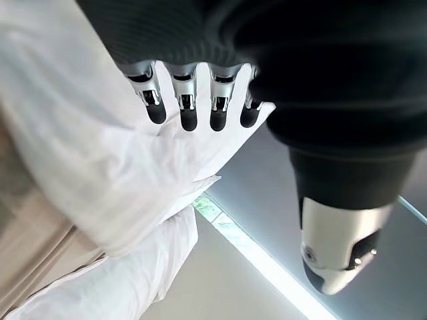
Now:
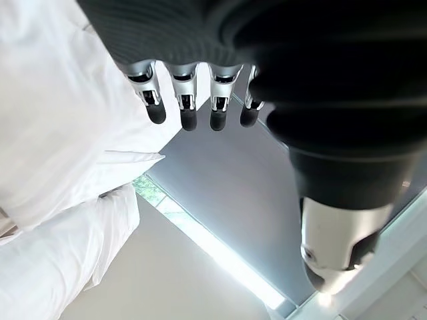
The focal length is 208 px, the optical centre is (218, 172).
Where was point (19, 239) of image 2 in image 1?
[107, 261]
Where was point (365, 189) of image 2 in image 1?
on the gripper
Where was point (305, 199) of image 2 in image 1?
on the gripper
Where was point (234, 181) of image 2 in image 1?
[290, 201]
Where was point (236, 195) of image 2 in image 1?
[293, 216]
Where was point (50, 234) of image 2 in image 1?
[129, 257]
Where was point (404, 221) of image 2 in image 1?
out of view
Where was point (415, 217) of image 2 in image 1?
out of view
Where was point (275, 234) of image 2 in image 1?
hidden
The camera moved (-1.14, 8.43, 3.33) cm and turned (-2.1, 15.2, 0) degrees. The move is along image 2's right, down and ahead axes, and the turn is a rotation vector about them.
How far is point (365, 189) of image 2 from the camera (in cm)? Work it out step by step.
Match in image 1: it moves with the camera, so can't triangulate
Depth by eye ~ 7.5 cm
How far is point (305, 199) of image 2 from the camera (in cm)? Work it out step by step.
Match in image 1: it moves with the camera, so can't triangulate
Depth by eye ~ 9.6 cm
